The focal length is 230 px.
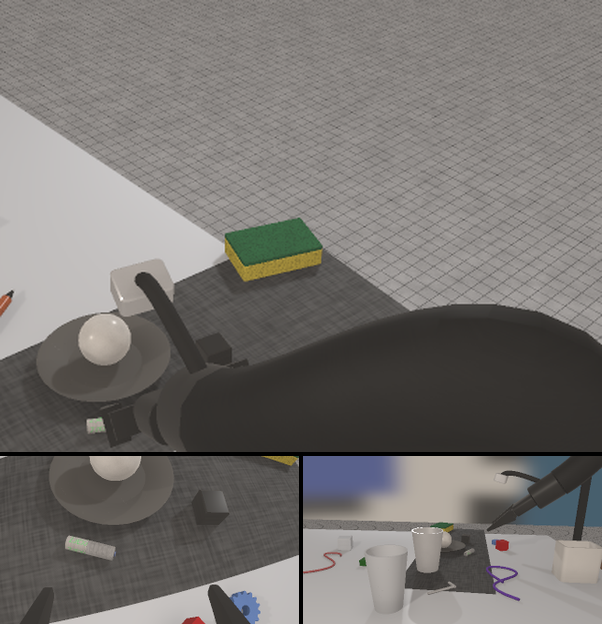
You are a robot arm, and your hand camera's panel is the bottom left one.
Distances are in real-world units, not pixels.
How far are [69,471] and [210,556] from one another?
19.0cm

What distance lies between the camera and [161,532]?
0.848ft

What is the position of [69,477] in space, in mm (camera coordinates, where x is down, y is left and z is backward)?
(-75, 90, -255)

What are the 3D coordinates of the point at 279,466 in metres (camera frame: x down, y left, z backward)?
(-0.130, -0.227, -0.351)

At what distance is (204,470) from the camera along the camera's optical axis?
30.7 centimetres

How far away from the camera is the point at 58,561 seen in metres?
0.23

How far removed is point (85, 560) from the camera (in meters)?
0.23

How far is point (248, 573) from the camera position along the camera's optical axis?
0.860 feet

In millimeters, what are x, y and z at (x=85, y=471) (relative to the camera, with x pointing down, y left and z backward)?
(-85, 74, -267)

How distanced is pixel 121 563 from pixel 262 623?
180mm

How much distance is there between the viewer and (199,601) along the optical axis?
0.780 ft

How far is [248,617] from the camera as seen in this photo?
0.23 meters

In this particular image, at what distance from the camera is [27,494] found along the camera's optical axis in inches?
9.71

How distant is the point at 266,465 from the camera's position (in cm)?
34.3
